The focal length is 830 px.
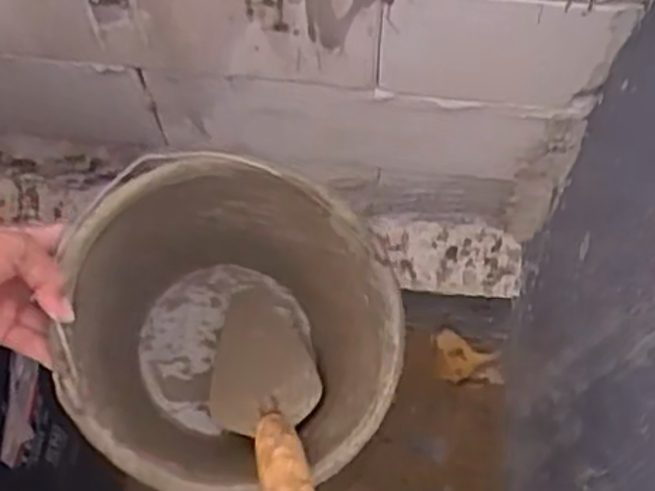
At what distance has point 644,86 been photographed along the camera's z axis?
2.628 feet

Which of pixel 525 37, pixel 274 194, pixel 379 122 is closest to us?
pixel 274 194

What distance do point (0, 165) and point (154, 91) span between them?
0.35m

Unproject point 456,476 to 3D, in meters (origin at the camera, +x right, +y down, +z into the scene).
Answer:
(0.221, 0.392, 1.402)

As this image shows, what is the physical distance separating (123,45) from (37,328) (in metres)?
0.47

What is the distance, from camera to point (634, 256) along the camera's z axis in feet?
2.69

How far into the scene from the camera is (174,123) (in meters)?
1.16

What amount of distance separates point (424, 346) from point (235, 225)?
817 mm

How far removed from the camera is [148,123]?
3.798 ft

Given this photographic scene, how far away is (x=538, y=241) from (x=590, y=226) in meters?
0.23

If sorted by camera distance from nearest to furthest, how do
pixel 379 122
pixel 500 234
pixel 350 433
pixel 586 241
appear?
1. pixel 350 433
2. pixel 586 241
3. pixel 379 122
4. pixel 500 234

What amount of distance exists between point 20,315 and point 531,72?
61.2 centimetres

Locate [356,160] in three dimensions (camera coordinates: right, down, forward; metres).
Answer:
(0.042, -0.122, 1.171)

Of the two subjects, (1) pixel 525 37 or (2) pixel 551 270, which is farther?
(2) pixel 551 270

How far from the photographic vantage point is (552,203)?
45.20 inches

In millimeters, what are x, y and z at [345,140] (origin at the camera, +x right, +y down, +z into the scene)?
(25, -144, 1129)

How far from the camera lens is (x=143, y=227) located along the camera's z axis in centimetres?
67.1

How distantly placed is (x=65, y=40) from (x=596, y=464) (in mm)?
777

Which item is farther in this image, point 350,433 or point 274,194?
point 274,194

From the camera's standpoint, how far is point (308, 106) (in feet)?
3.49

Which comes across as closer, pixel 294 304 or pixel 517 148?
pixel 294 304

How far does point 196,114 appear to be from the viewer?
1.13 meters

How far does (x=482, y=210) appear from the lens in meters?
1.26
